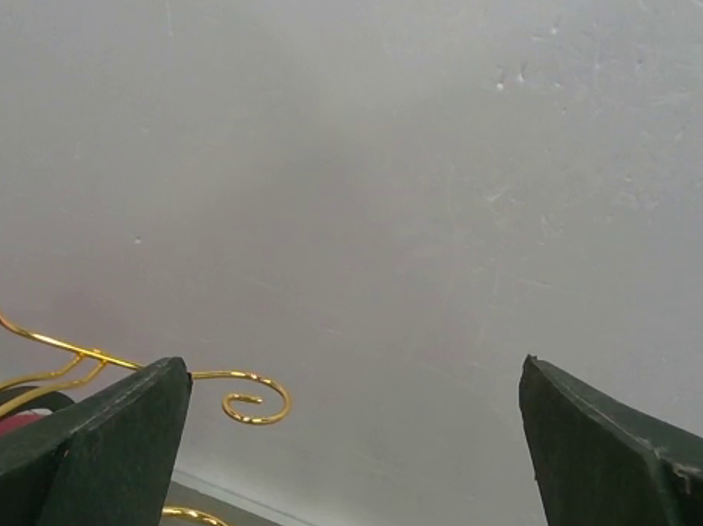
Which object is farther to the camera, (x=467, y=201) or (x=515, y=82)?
(x=467, y=201)

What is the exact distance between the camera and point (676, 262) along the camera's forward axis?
17.42 inches

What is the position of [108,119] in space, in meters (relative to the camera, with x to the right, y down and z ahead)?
(-0.205, -0.121, 0.514)

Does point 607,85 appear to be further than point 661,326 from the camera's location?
No

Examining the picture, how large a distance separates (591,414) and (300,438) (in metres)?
0.51

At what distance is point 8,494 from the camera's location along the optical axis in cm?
7.4

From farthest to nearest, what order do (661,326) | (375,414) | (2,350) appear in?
(2,350) → (375,414) → (661,326)

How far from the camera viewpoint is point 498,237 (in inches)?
18.50

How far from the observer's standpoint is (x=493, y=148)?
44.9cm

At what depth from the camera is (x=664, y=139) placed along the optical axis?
16.46 inches

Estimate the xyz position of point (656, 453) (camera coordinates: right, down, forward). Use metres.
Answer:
(0.044, 0.028, 0.084)

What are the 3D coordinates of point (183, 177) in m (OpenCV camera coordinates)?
(-0.143, -0.073, 0.516)

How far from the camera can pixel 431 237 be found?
0.48 m

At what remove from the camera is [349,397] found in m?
0.55

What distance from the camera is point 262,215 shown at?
0.51 m

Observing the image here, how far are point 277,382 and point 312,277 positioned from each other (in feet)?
0.38

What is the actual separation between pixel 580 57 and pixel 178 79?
11.99 inches

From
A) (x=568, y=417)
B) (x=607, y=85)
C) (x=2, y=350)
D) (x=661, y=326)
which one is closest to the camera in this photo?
(x=568, y=417)

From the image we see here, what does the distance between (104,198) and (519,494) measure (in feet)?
1.53

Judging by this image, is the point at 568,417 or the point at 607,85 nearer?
the point at 568,417

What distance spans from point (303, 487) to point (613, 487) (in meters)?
0.55

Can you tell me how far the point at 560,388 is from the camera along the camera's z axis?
0.12 meters

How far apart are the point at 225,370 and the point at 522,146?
13.25 inches
